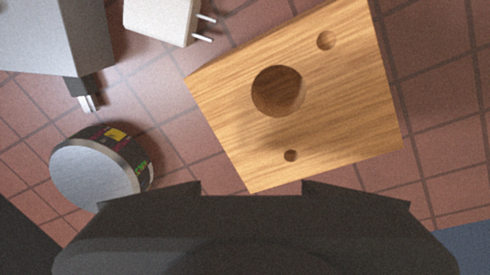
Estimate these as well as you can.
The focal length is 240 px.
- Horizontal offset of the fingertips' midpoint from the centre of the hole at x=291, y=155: 0.9 in
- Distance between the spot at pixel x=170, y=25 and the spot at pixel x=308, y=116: 4.2 in
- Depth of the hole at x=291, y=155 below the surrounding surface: 0.4 in
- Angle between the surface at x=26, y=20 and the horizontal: 0 degrees
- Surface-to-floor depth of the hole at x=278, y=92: 1.4 in
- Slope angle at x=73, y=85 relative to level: 0 degrees
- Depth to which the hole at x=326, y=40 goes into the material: 0.2 in
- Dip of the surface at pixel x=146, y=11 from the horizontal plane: 0 degrees
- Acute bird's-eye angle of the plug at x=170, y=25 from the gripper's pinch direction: 18 degrees
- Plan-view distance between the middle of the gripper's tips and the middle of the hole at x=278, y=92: 1.8 in
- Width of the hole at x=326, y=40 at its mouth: 0.4 in
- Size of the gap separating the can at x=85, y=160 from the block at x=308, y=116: 3.6 in
